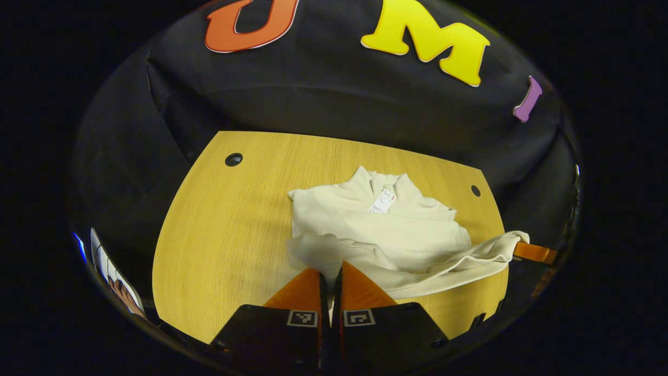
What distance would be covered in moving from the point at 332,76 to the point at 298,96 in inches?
4.88

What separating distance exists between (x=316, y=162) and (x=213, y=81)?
1.633 feet

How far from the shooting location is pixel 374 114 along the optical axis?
0.501 meters

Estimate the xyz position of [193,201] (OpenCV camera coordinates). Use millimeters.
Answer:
(-372, 38, 348)

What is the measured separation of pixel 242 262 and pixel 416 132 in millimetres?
674

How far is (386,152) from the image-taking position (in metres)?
0.551

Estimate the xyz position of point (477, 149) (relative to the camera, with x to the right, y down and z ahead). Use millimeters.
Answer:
(653, -208, 569)

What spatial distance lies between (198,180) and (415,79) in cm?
74.5

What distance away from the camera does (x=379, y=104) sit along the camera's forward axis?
473 mm

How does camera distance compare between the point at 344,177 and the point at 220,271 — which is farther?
the point at 344,177

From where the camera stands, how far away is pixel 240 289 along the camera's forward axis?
24.7cm

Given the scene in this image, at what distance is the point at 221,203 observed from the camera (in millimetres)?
360

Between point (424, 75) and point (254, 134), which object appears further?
point (254, 134)

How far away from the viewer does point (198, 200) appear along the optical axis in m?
0.352

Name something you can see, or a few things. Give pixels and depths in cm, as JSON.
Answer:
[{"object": "bench", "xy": [225, 221], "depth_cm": 33.4}, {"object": "garment", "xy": [376, 226], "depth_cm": 35.2}]

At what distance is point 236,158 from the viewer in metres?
0.458

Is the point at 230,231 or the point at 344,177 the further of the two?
the point at 344,177

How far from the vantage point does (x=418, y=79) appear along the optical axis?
1.299 ft
